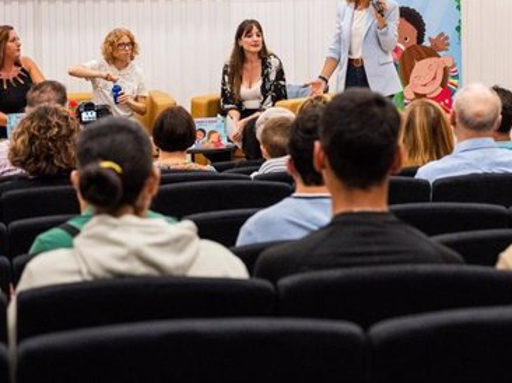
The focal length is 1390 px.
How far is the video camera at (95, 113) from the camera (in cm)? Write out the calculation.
Endpoints: (77, 118), (109, 105)
True span ≈ 22.1 cm
Span in pixels = √((109 − 77)² + (118 − 105)²) = 35 px
Distance from the camera = focal length × true span / span in pixels = 1390 × 22.1 / 35 = 877.7 cm
